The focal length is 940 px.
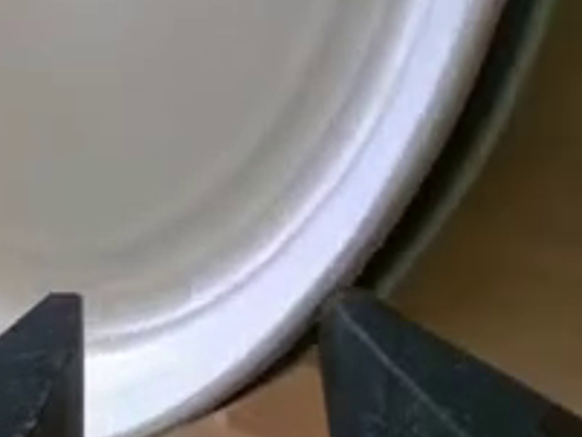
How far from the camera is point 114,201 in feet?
0.584

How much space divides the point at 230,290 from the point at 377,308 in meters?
0.051

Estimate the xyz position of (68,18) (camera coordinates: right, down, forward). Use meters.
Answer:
(-0.046, -0.041, 0.188)

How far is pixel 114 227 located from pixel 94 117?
0.023 m

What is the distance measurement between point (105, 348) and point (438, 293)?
7.03 inches

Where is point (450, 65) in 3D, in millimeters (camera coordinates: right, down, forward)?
(19, -20, 123)

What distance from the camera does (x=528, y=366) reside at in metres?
0.314

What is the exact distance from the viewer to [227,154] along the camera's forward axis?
0.547 feet

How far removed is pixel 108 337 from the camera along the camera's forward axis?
0.167m

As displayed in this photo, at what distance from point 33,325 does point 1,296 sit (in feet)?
0.325

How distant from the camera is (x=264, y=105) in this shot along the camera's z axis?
164 mm

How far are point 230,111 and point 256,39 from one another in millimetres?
14

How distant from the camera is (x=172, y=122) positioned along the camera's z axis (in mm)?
174

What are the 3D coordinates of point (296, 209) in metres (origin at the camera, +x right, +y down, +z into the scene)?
(0.000, -0.001, 0.149)

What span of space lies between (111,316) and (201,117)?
40 millimetres

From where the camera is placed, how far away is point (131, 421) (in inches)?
5.64

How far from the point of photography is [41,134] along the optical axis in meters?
0.189

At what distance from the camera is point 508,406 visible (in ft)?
0.266
